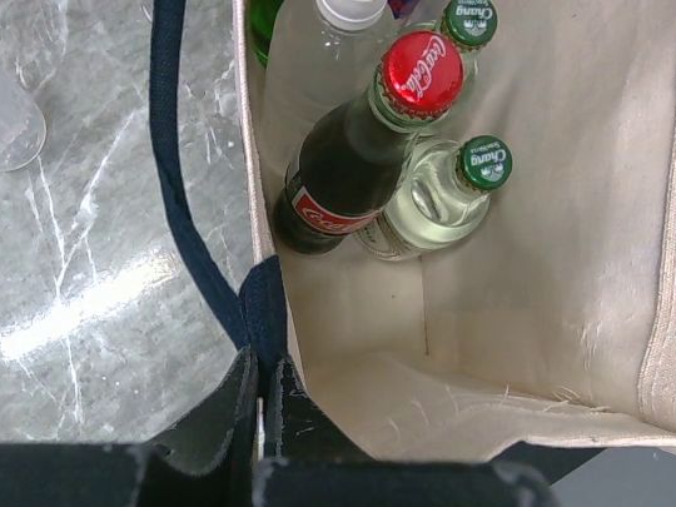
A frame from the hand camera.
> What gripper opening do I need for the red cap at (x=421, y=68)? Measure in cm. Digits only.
2.6
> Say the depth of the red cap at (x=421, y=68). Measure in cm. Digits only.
15.4
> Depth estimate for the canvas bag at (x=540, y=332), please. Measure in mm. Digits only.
249
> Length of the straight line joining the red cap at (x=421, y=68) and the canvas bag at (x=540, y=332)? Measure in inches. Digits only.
6.1
